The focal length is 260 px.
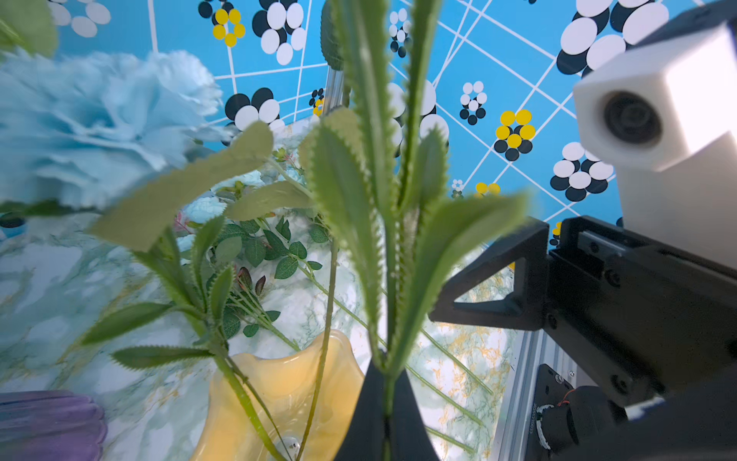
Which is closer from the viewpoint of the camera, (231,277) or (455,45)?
(231,277)

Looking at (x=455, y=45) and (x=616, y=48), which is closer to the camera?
(x=616, y=48)

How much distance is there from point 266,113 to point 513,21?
0.529 m

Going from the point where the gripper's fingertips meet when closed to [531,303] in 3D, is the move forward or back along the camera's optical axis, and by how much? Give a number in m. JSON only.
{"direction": "forward", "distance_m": 0.067}

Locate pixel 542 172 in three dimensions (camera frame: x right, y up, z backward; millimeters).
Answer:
(350, 90, -561)

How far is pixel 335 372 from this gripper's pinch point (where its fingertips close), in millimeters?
137

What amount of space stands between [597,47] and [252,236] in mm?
646

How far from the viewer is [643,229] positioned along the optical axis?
130 mm

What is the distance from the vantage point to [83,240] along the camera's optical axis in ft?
1.221

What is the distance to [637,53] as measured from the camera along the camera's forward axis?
89 mm

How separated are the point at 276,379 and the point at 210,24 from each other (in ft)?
1.571

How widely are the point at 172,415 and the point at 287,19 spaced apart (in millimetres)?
609

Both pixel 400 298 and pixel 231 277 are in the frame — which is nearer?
pixel 400 298

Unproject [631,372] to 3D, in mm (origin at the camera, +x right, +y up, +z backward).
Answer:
(116, -68, -119)

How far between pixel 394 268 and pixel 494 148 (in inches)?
23.54

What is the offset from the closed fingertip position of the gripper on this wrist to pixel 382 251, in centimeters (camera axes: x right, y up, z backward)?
(0.0, 4.0, 1.7)

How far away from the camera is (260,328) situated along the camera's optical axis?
0.386 meters

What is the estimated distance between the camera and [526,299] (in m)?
0.160

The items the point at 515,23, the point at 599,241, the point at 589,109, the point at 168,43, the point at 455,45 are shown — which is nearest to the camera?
the point at 589,109

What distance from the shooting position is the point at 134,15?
32.5 centimetres

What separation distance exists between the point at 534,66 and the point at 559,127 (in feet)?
0.392

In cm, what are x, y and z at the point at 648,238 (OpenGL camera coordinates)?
(13.0, -1.0, -12.5)

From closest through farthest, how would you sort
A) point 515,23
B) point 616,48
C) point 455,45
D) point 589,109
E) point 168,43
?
point 589,109
point 168,43
point 616,48
point 515,23
point 455,45

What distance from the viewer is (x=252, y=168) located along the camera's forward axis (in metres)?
0.104

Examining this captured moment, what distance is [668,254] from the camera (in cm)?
11.5

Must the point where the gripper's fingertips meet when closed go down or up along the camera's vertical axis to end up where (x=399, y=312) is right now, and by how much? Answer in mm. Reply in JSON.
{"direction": "up", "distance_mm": 24}

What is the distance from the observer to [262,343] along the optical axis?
375 mm
